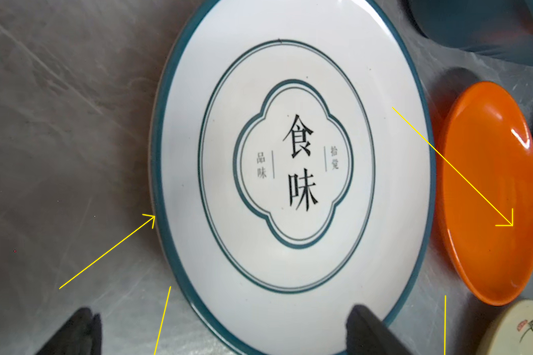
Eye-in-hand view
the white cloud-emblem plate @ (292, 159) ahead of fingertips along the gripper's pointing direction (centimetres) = 9.2
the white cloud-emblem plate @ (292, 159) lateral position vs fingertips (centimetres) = 3.8 right
